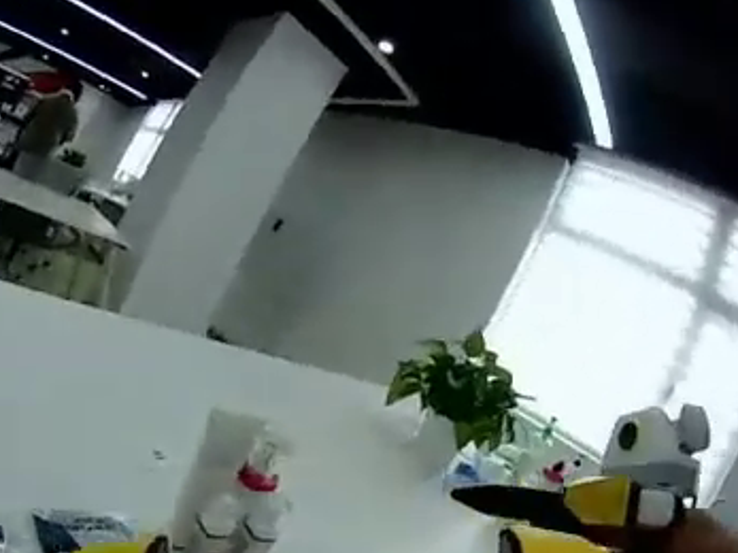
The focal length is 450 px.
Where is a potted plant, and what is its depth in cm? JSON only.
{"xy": [458, 379], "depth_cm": 111.5}
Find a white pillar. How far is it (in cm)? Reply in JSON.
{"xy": [230, 145], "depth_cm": 261.4}
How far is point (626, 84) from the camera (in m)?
1.86
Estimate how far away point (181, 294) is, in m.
2.87
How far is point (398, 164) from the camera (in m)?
3.29
